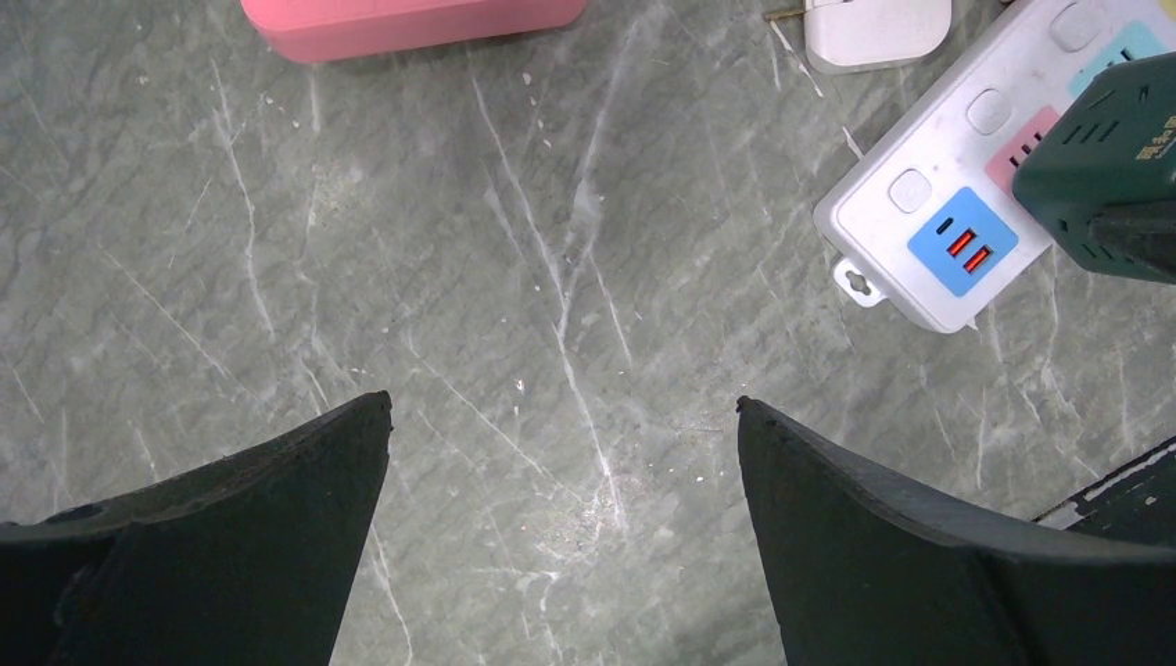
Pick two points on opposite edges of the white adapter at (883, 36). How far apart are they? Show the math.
Actual size ~ 5.6 cm
Edges: (806, 36), (945, 36)
Size in the image = 945 - 806 = 139 px
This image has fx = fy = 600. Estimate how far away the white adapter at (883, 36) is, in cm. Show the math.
Distance = focal length * actual size / size in the image = 600 * 5.6 / 139 = 24.2 cm
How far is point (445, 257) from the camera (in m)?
0.289
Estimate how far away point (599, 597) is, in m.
0.320
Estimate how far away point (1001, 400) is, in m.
0.289
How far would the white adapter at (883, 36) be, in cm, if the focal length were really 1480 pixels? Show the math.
Distance = focal length * actual size / size in the image = 1480 * 5.6 / 139 = 59.6 cm
